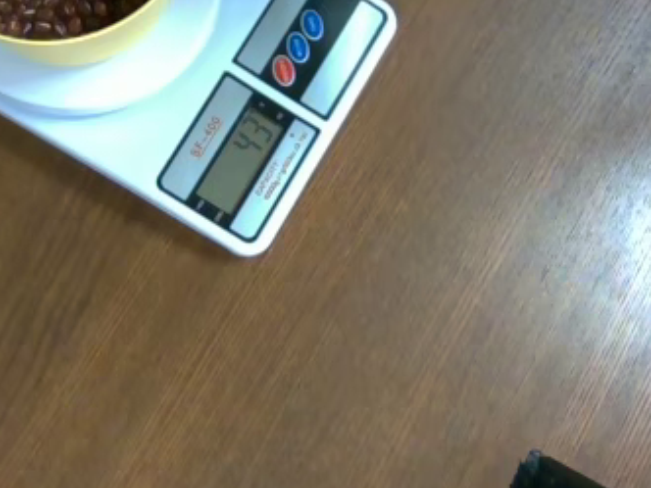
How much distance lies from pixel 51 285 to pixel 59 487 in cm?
9.8

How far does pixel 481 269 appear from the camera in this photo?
0.340m

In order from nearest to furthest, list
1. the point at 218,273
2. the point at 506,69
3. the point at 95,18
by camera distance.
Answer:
the point at 95,18
the point at 218,273
the point at 506,69

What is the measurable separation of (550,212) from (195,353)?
0.197 metres

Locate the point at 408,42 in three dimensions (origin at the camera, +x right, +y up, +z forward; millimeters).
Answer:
(44, 109, 358)

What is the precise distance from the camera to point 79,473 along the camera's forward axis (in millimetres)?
287

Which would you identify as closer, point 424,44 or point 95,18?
point 95,18

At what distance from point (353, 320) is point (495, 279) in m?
0.076

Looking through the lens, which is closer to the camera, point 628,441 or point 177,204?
point 177,204

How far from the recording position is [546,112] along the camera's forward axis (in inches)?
14.28

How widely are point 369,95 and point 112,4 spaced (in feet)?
0.458

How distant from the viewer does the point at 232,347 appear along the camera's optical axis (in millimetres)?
311

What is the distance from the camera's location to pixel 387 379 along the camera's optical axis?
32.1 cm

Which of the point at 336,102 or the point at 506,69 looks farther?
the point at 506,69

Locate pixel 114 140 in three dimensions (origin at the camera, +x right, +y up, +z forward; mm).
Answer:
(-101, 50, 297)

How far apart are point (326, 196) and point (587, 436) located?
0.174m

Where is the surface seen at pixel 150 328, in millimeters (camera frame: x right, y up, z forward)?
(-87, -42, 306)

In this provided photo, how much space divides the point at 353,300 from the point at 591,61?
18.7 centimetres

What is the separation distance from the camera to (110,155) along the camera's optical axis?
0.969ft

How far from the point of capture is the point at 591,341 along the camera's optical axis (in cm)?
34.2

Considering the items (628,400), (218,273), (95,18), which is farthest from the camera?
(628,400)

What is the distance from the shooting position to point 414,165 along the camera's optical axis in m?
0.345

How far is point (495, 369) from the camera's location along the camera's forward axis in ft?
1.087
